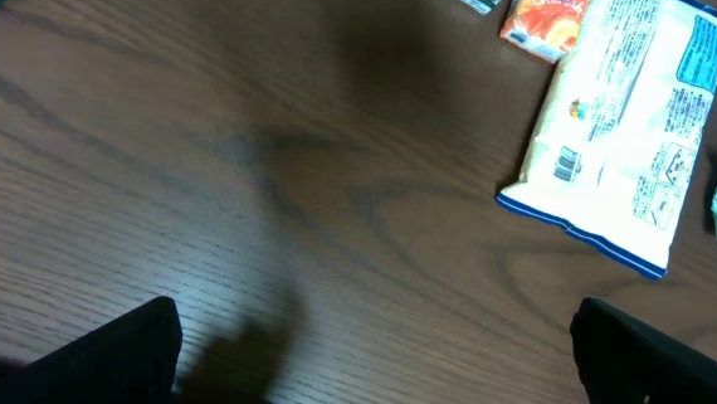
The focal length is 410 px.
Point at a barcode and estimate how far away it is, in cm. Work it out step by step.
Pixel: (569, 157)
Edge pixels: (561, 179), (571, 151)
Span in the image = √((571 − 561)² + (179 − 151)²) = 30 px
Real span ≈ 2.2 cm
Distance from the camera = focal length × real span ÷ span in the image = 410 × 2.2 ÷ 30 = 30.1 cm
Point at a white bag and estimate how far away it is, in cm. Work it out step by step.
Pixel: (600, 185)
Edge pixels: (552, 83), (698, 144)
Span in the image = √((698 − 552)² + (144 − 83)²) = 158 px
Real span ≈ 11.6 cm
Distance from the camera = focal length × real span ÷ span in the image = 410 × 11.6 ÷ 158 = 30.1 cm
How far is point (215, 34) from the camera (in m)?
0.269
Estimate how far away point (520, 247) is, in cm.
31.7
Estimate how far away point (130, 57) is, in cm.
25.6
